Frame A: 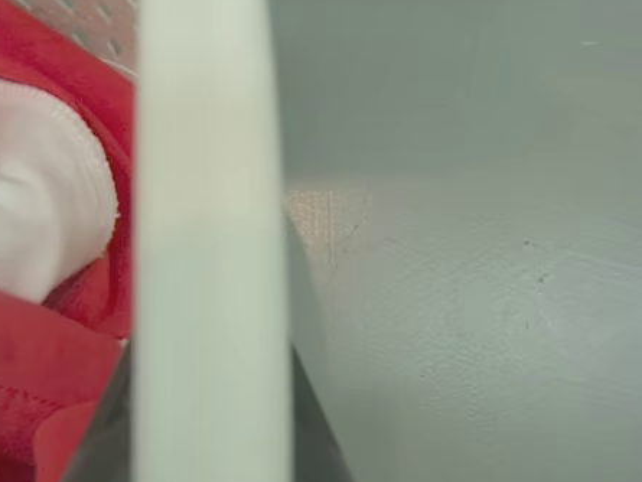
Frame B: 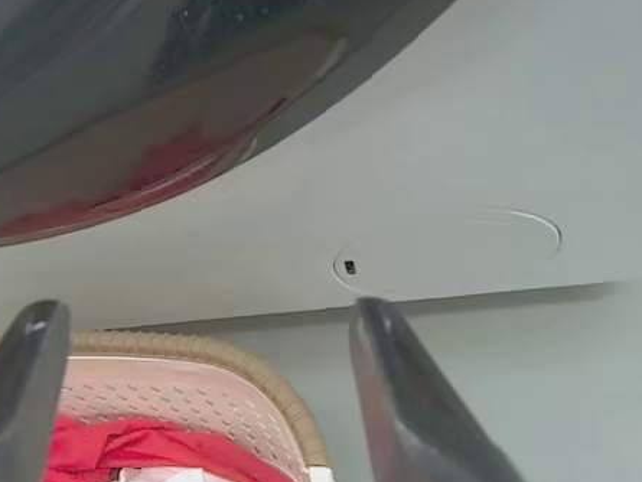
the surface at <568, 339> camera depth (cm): 43
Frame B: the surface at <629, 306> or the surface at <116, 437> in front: surface at <116, 437>
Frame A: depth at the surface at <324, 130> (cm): 23
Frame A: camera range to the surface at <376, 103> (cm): 24
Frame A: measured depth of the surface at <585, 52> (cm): 23
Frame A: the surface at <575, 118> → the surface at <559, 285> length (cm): 5
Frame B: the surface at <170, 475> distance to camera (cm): 34
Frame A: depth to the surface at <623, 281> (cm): 22
